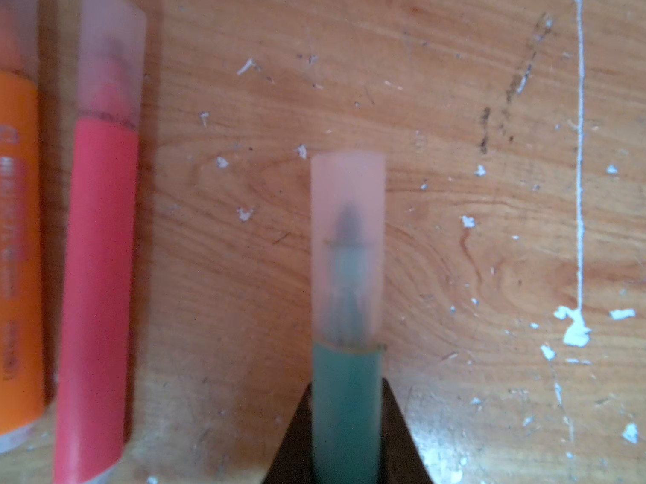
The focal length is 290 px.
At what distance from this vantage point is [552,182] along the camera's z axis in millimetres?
103

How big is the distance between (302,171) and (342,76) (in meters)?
0.04

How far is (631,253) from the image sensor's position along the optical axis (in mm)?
105

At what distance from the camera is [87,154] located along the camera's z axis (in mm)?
84

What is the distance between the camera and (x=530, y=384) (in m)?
0.10

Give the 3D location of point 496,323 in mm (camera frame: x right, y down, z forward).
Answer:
(64, 28, 103)

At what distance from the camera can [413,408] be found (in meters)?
0.10

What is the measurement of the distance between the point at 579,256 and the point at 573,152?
0.04 metres

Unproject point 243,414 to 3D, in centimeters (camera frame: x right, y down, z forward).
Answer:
(-2.6, 5.3, 9.9)

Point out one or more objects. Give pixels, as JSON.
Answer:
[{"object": "green pen", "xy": [346, 424]}]

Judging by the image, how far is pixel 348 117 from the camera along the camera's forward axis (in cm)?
9.9

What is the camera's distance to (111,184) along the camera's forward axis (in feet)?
0.28

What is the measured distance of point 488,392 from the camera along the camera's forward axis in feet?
0.34

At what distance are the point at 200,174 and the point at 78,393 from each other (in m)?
0.07

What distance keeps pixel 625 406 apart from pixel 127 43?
0.21 meters
